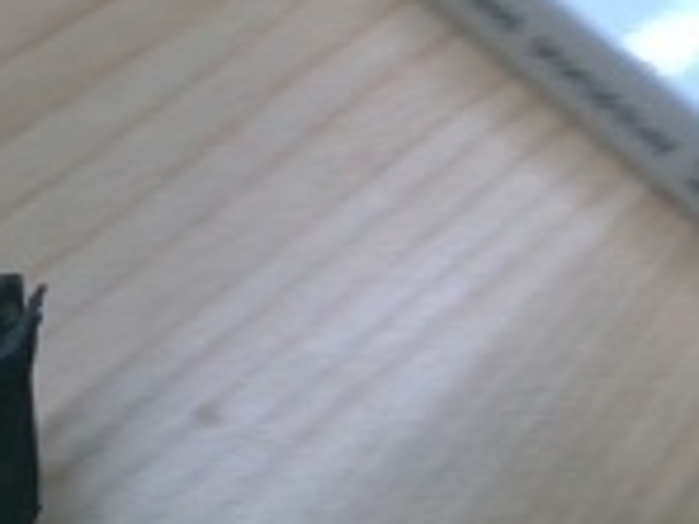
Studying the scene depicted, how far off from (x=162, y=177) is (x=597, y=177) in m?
0.059

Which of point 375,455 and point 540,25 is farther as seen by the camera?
point 540,25

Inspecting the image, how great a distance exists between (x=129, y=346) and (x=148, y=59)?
43 millimetres

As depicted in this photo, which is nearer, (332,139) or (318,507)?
(318,507)

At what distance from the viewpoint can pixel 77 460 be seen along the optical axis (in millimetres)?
113

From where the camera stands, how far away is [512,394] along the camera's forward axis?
4.90 inches

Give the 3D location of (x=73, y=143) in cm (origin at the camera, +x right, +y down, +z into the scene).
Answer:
(-3.6, -1.5, 13.2)

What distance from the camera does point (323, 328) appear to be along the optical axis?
125 mm

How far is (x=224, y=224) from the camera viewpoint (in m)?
0.130

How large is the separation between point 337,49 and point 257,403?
5.4cm

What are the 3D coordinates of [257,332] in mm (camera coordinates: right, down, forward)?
(-11, 9, 123)

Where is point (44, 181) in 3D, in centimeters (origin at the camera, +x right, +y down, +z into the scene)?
(-3.9, -1.0, 12.9)

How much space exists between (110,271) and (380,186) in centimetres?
3.7

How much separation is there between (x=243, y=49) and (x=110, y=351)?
0.048 m

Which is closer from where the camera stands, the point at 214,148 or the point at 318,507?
the point at 318,507

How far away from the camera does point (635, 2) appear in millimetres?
136

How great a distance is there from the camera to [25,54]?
0.452 feet

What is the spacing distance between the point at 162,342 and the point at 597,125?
6.7cm

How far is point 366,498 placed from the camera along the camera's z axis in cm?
11.6

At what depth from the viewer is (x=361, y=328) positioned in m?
0.126

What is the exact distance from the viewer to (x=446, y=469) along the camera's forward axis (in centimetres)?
11.9
